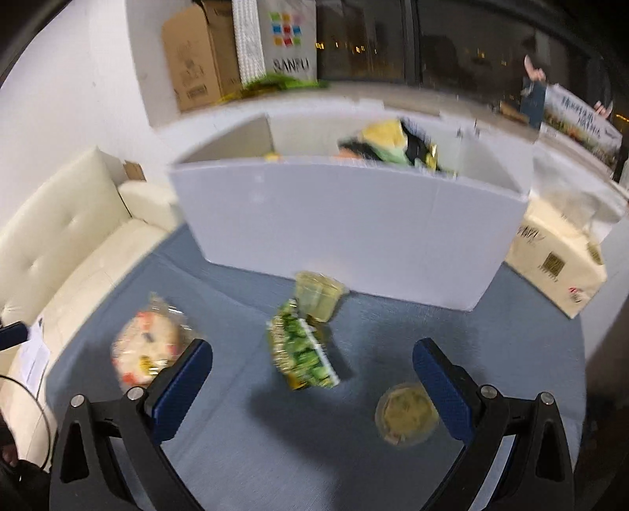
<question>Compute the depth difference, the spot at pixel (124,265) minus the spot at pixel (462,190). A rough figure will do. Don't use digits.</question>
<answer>five hundred seventy-eight millimetres</answer>
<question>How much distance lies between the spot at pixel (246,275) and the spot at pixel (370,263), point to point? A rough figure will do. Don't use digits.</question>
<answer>one hundred twenty-seven millimetres</answer>
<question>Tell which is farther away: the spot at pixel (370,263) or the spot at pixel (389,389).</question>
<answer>the spot at pixel (370,263)</answer>
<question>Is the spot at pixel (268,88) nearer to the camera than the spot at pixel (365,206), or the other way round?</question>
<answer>the spot at pixel (365,206)</answer>
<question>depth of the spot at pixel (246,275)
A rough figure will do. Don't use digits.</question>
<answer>two hundred forty-two millimetres</answer>
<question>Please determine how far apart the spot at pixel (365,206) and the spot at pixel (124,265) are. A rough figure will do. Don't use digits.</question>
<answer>eight hundred ninety-five millimetres</answer>
